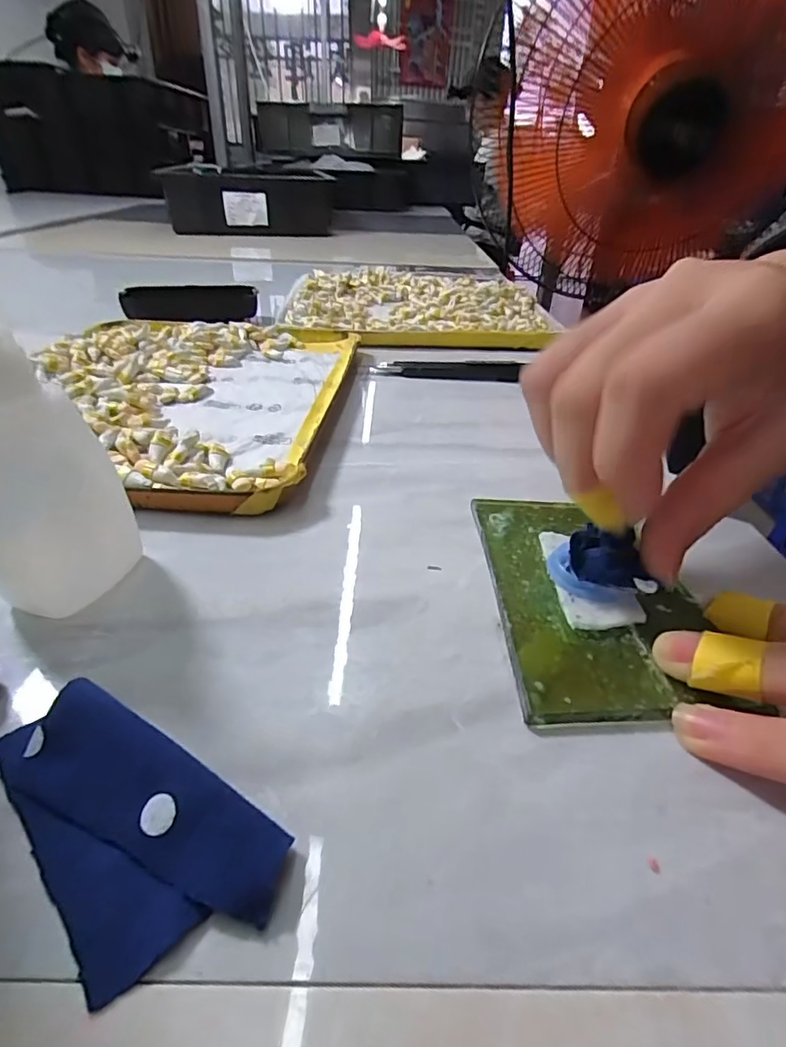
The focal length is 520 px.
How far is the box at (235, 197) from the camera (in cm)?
89.6
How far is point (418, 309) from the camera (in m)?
0.49
